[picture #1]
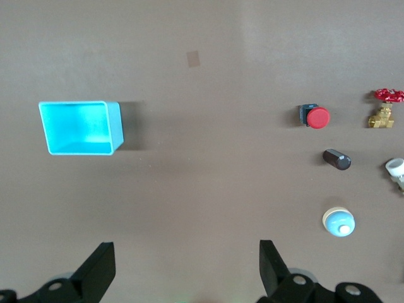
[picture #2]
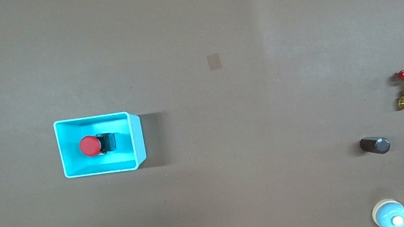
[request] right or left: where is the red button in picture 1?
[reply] right
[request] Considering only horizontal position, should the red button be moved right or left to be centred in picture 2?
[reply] right
